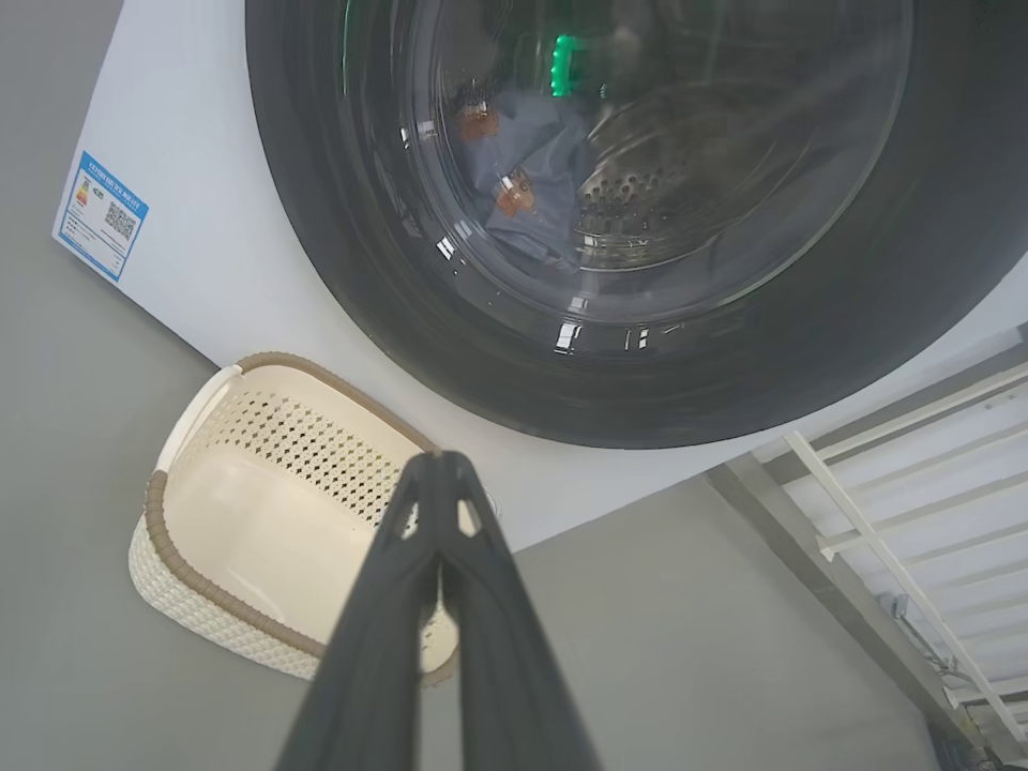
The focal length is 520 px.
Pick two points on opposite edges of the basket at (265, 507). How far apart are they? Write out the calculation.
Physical size ≈ 23.0 cm
Endpoints: (199, 634), (335, 376)
Size in the image = √((335 − 199)² + (634 − 376)²) = 292 px
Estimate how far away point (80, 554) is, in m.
0.394
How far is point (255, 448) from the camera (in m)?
0.527
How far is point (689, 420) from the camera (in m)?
0.384
